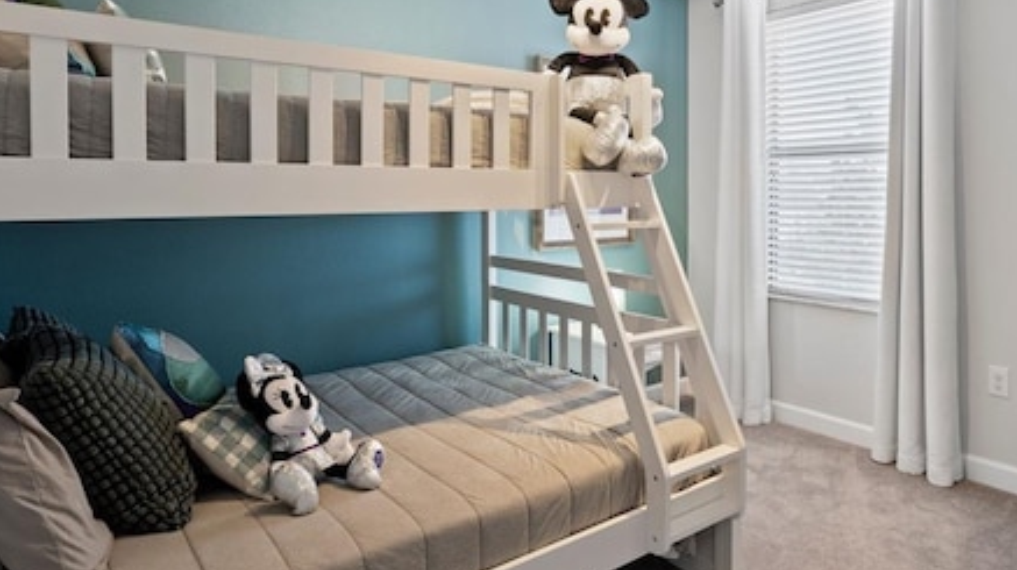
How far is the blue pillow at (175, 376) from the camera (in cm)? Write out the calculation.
Edges: (119, 324), (208, 409)
Physical size ≈ 30.6 cm
Size in the image = √((208 - 119)² + (409 - 324)²) = 123 px
Focal length ≈ 680 px
Distance from the camera = focal length × physical size / size in the image = 680 × 30.6 / 123 = 169.2 cm
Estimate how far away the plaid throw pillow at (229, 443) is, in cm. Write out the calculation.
Edges: (204, 410), (269, 497)
Physical size ≈ 24.4 cm
Size in the image = √((269 - 204)² + (497 - 410)²) = 109 px
Distance from the camera = focal length × physical size / size in the image = 680 × 24.4 / 109 = 152.2 cm
